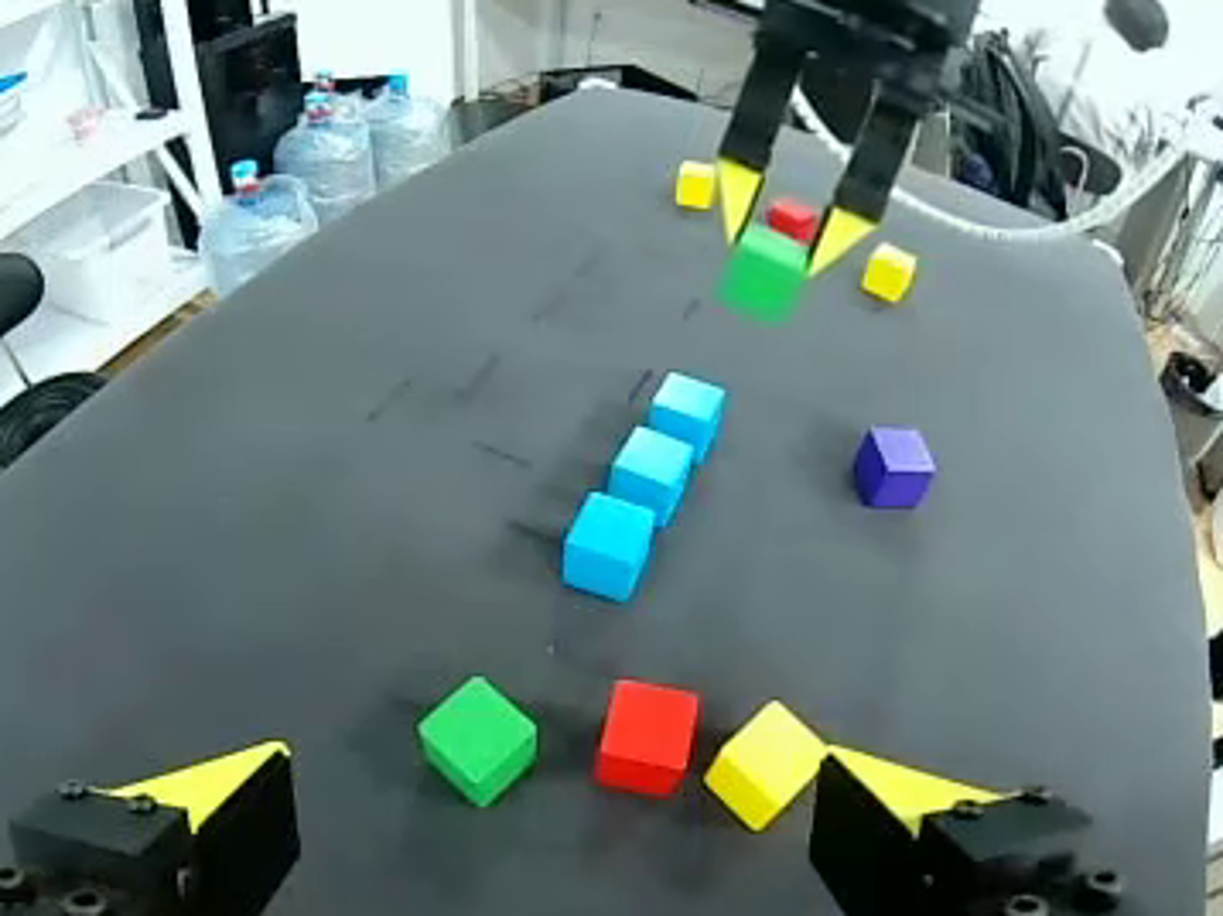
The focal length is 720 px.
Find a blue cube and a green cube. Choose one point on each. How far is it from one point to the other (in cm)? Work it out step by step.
Blue cube: pixel (606, 545), depth ≈ 29.0 cm
Green cube: pixel (476, 736), depth ≈ 23.3 cm
Gap across the image ≈ 7.8 cm
Depth gap = 29.0 - 23.3 = 5.7 cm
Distance = √(gap across the image² + depth gap²) = √(7.8² + 5.7²) = 9.7 cm
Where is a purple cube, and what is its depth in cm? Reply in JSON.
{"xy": [896, 469], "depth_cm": 32.4}
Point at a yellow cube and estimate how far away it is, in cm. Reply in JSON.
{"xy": [766, 767], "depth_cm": 22.5}
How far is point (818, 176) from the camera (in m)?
0.645
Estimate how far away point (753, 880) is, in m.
0.225
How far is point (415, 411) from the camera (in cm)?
38.5
